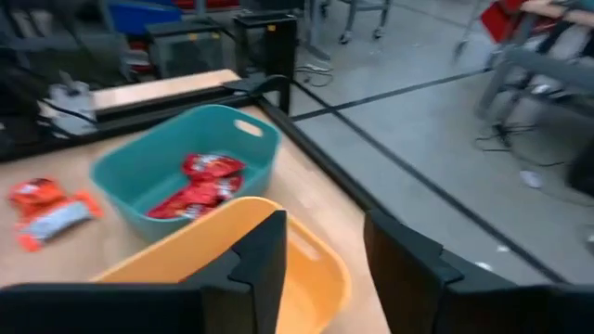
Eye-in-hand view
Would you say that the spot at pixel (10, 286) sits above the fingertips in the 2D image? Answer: No.
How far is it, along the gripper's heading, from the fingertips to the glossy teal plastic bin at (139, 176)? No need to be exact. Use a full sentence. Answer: The fingertips would draw even with the glossy teal plastic bin at (139, 176) after a forward move of 26 cm.
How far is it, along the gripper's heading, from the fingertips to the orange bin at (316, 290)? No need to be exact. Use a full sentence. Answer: The fingertips would draw even with the orange bin at (316, 290) after a forward move of 15 cm.
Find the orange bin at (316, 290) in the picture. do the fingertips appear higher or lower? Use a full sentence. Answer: The fingertips are higher in the picture.
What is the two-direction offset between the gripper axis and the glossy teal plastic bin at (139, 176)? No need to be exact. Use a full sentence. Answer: In the gripper's frame, pointing the fingers straight at the glossy teal plastic bin at (139, 176) calls for a shift of 22 cm left and 9 cm down.
